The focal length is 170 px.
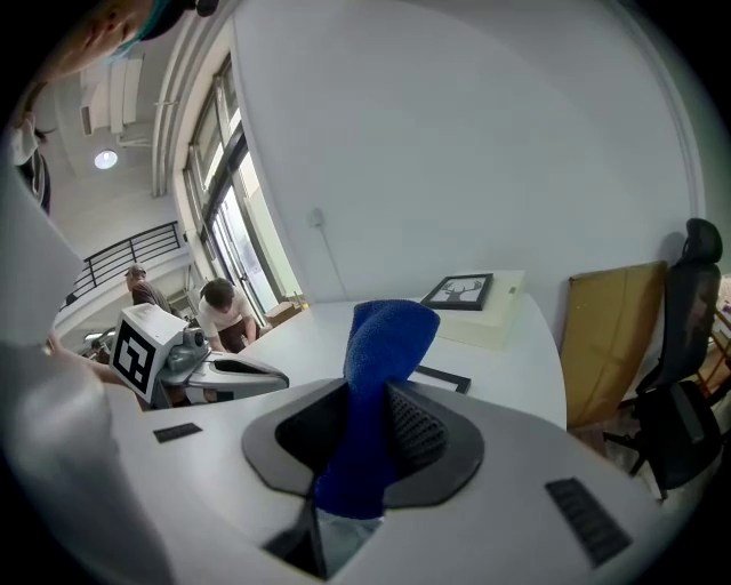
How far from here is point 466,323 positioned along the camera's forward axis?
0.315 meters

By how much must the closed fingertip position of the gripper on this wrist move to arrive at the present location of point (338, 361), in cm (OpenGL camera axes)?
(-6.9, -13.2, -33.4)

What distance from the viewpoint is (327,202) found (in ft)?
2.656

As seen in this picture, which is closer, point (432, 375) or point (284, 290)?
point (432, 375)

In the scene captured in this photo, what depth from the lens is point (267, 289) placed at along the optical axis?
2.076 m

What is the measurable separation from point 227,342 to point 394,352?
177.5 cm

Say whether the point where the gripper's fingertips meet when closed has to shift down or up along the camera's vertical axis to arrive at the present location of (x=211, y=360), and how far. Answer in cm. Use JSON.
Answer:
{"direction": "down", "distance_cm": 2.8}

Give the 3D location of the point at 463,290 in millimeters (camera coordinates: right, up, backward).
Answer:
(250, 4, -417)

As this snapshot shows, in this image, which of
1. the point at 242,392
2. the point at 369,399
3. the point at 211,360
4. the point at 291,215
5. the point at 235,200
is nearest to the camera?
the point at 369,399

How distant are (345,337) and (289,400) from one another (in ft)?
1.661

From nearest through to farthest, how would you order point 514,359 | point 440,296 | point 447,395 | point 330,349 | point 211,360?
point 447,395 → point 211,360 → point 514,359 → point 440,296 → point 330,349

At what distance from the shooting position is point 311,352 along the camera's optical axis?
535 mm

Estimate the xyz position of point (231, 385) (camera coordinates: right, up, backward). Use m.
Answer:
(-0.132, -0.090, -0.130)

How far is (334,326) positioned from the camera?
0.683 metres

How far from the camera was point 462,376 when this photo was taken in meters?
0.264

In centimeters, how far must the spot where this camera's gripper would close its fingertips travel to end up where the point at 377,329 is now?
3.2

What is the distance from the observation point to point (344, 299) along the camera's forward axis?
1.030 meters

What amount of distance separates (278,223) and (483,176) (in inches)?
45.34

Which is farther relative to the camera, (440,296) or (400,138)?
(400,138)

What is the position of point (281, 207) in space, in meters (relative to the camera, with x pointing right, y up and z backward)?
(-0.549, 0.546, -0.977)

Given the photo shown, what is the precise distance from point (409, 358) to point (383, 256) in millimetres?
708

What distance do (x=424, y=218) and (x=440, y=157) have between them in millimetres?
238

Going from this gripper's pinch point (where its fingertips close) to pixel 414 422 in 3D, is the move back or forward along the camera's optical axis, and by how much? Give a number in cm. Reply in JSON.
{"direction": "back", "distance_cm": 3.9}

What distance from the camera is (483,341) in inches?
11.63

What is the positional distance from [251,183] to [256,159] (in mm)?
894

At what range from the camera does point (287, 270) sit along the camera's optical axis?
1.798 meters

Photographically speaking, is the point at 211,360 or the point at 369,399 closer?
the point at 369,399
